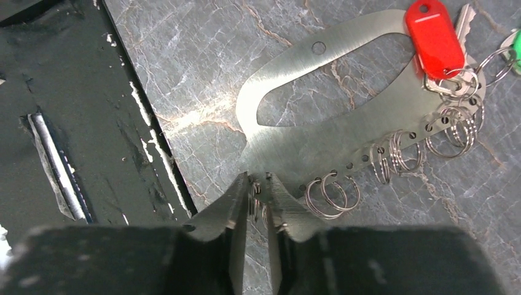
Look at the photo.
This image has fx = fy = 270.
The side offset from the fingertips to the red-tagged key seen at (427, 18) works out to 9.7 centimeters to the right.
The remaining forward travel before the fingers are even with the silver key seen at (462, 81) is 4.2 centimeters.
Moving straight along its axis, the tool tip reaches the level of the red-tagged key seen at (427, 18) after 7.0 centimeters.
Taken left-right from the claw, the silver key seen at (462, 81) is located 11.6 centimeters to the right.
